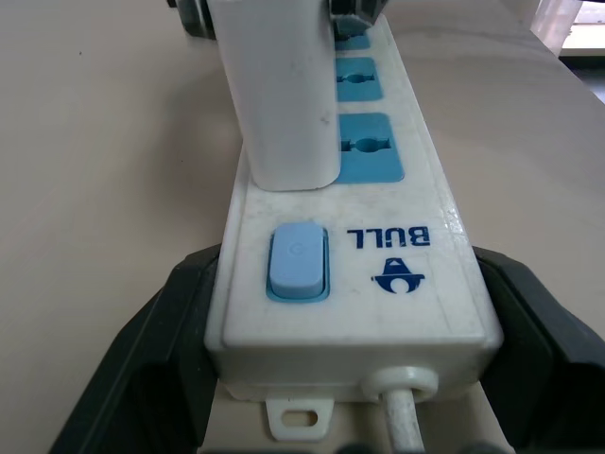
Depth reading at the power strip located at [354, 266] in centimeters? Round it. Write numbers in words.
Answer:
eight centimetres
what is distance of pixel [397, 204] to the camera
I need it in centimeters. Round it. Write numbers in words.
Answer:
nine centimetres
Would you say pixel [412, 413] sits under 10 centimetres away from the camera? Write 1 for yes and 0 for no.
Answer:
1
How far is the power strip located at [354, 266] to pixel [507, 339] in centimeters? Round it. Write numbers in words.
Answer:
three centimetres
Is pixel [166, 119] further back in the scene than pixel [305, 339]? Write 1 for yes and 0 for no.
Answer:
1
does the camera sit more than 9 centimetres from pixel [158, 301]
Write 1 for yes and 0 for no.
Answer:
0
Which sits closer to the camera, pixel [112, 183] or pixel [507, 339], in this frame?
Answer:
pixel [507, 339]
